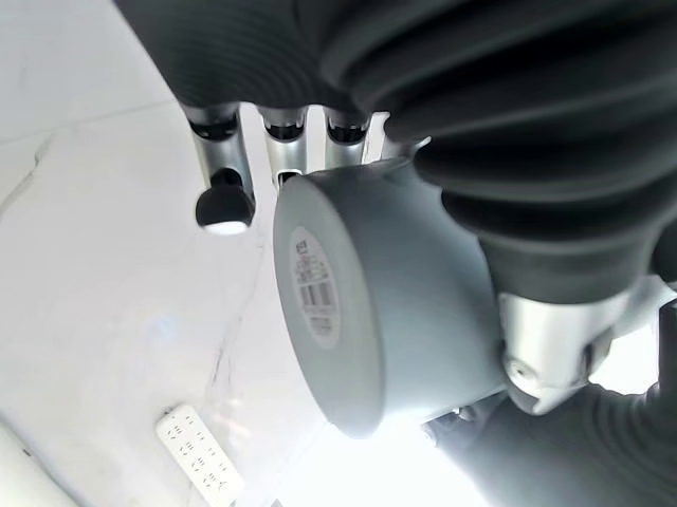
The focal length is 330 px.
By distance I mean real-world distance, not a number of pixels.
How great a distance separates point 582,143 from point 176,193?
68.2 centimetres

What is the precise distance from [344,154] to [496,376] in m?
0.09

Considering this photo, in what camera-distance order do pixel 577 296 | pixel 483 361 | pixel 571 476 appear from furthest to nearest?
pixel 571 476, pixel 483 361, pixel 577 296

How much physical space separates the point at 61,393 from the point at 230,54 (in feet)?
1.99

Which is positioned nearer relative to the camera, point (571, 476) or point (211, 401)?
point (571, 476)

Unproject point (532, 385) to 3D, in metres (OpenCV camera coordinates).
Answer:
(0.047, 0.028, 0.082)

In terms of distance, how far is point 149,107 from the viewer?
24.11 inches

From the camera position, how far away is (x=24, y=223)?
485mm

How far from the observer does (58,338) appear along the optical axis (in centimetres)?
48.8

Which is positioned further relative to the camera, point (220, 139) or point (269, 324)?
point (269, 324)

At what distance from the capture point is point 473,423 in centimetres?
15.6

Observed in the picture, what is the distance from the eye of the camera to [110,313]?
0.53 metres

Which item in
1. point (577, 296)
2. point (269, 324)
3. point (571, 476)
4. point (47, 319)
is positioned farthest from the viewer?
point (269, 324)

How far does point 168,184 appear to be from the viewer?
613 millimetres

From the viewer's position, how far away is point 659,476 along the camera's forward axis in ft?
0.36

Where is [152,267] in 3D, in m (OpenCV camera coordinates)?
(-0.332, -0.009, 0.576)

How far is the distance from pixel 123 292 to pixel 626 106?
644mm

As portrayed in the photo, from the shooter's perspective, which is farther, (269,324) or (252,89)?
(269,324)

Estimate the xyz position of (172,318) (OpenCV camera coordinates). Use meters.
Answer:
(-0.301, 0.081, 0.583)

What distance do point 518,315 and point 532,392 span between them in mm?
26

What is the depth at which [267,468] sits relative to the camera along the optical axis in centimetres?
64.0

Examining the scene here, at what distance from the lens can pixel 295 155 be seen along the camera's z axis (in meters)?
0.14

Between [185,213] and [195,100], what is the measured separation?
0.60m
